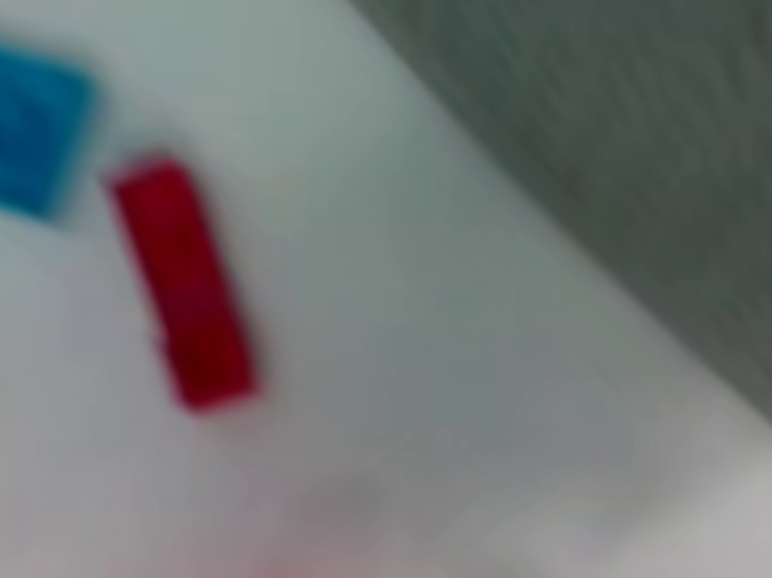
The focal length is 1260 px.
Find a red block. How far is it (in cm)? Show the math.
Location: (204, 342)
Endpoints: (146, 160), (223, 402)
Span in the image = √((223 - 146)² + (402 - 160)²) = 254 px
Physical span ≈ 4.9 cm
Depth = focal length · physical span / span in the image = 1260 · 4.9 / 254 = 24.3 cm
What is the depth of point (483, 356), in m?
0.244
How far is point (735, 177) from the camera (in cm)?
15.9
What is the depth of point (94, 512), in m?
0.241
